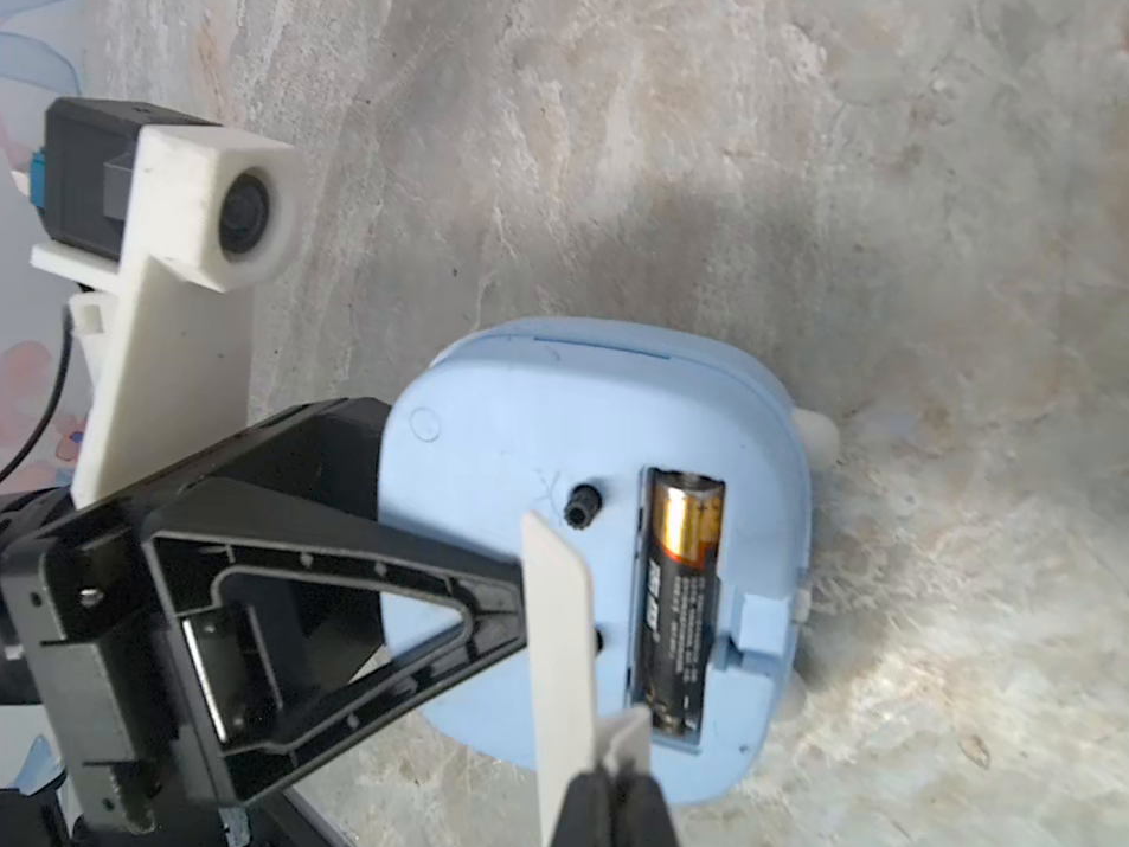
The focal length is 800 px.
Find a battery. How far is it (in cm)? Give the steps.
Pixel: (685, 498)
Opposite edges: (667, 733), (688, 474)
Apparent span = sqrt((688 - 667)**2 + (733 - 474)**2) = 260 px
True span ~ 5.1 cm
Depth = focal length * true span / apparent span = 800 * 5.1 / 260 = 15.7 cm
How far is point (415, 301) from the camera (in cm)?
28.6
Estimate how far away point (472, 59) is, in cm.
26.0
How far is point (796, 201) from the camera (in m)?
0.186
